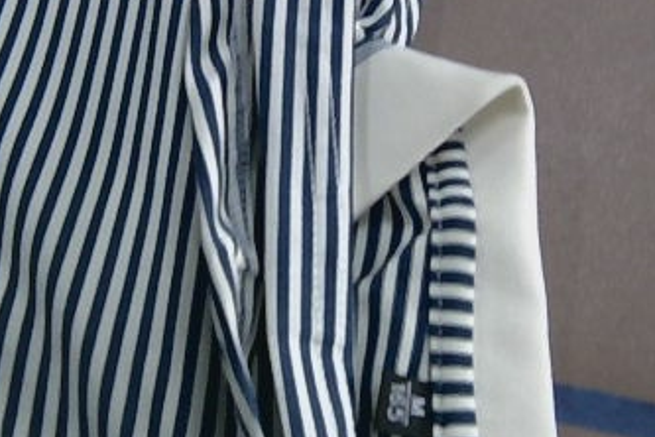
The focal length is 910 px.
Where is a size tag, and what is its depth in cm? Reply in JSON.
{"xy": [406, 398], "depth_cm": 21.1}
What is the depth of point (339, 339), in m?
0.214
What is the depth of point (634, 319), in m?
0.234
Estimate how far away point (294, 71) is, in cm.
23.7
